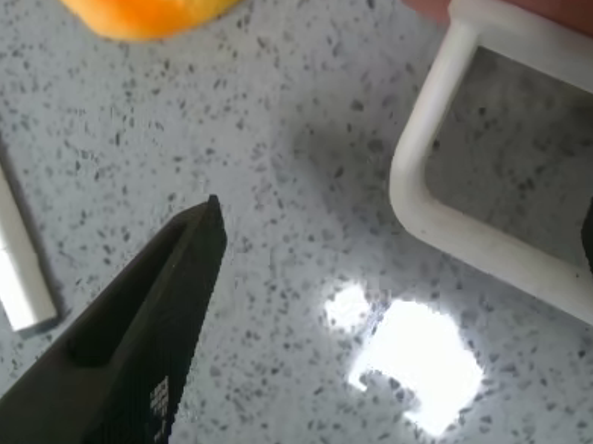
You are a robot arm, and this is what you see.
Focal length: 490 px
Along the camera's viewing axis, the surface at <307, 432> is 18.3 centimeters out.
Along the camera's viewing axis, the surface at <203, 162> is 18.3 centimeters out.
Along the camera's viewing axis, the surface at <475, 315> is 15.5 centimeters out.
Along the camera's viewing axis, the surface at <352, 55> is 15.9 centimeters out.
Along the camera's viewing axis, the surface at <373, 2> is 15.4 centimeters out.
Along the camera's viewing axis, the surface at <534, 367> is 15.1 centimeters out.
